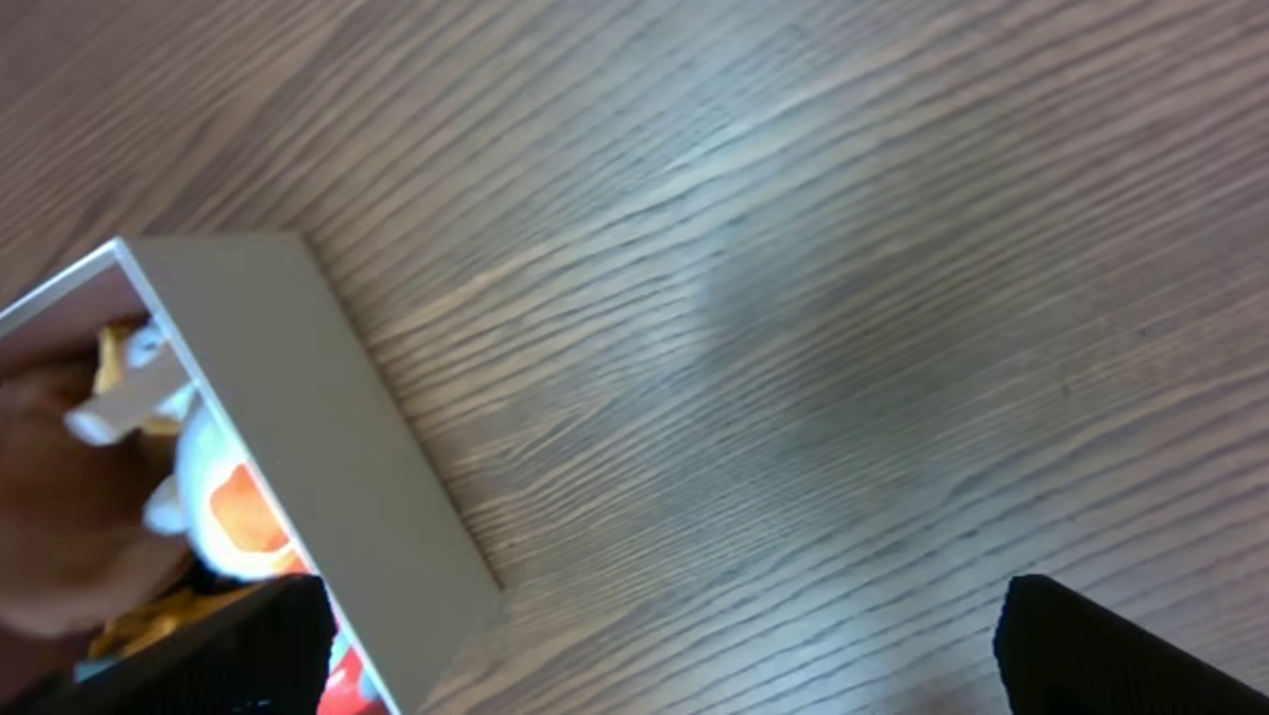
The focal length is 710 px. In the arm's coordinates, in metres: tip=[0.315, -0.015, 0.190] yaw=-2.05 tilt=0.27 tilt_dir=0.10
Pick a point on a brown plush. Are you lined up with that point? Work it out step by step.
Brown plush: at (70, 564)
Spot straight below the gripper: (730, 345)
Offset right in the picture: about -0.263 m
Offset up in the picture: about -0.087 m
Picture right, in the arm's axes = (cos(yaw), sin(yaw)) = (cos(-2.05), sin(-2.05)) = (-0.461, -0.887)
Picture up, in the arm's axes = (-sin(yaw), cos(yaw)) = (0.887, -0.461)
Move = offset right * picture right + offset up * picture up = -0.263 * (-0.461, -0.887) + (-0.087) * (0.887, -0.461) = (0.044, 0.273) m
New position = tip + move = (0.315, -0.015) + (0.044, 0.273) = (0.359, 0.258) m
Distance to move = sqrt(0.044^2 + 0.273^2) = 0.277 m
Lined up (within 0.02 m)? 0.277 >= 0.02, so no
